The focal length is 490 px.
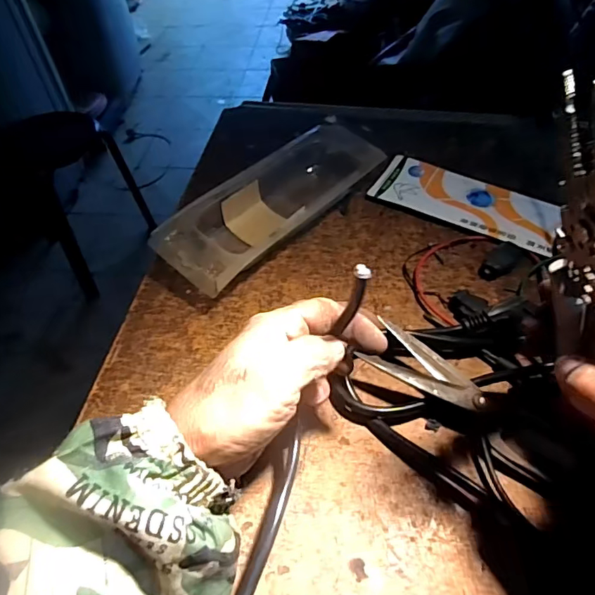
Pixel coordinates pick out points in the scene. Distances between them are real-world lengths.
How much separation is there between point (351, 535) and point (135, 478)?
0.15 m

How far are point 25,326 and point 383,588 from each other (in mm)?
1421

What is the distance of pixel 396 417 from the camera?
0.36 metres

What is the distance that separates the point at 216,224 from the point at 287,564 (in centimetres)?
30.2

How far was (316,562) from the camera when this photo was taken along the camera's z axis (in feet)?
0.97

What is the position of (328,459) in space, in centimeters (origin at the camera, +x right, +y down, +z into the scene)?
(2.1, 11.2, 33.7)

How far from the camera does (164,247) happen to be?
43.3 cm

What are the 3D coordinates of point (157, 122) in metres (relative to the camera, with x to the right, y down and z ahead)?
(-0.637, -0.797, 2.221)

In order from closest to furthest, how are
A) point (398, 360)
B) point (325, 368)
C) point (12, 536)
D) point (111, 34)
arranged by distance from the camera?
point (12, 536)
point (325, 368)
point (398, 360)
point (111, 34)

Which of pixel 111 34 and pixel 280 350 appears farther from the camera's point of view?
pixel 111 34

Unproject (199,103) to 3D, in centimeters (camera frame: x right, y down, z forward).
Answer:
(-47.2, -93.6, 235.4)

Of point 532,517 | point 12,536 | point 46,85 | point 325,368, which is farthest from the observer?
point 46,85

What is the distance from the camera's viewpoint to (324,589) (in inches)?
11.30

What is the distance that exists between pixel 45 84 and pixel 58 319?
0.87m

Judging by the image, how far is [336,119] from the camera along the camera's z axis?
24.71 inches

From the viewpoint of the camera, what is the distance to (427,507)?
317mm

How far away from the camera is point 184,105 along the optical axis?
7.598 feet

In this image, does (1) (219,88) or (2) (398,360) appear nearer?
(2) (398,360)

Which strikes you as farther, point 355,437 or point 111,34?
point 111,34

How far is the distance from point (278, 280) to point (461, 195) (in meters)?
0.23

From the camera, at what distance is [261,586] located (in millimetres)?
287

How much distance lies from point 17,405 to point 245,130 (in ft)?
3.89

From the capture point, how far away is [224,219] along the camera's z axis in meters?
0.48
